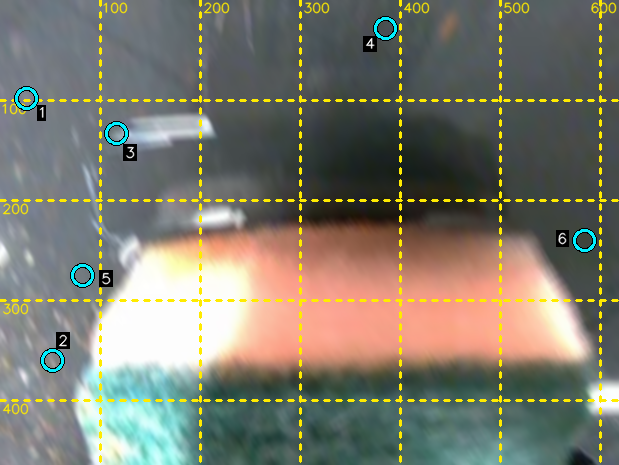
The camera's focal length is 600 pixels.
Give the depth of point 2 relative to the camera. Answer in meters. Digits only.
0.095
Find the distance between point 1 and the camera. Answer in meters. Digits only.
0.080
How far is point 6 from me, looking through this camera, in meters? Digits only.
0.088
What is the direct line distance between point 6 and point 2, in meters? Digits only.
0.084
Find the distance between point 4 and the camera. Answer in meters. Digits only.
0.077
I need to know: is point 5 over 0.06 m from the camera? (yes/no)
yes
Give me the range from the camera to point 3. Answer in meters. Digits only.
0.082
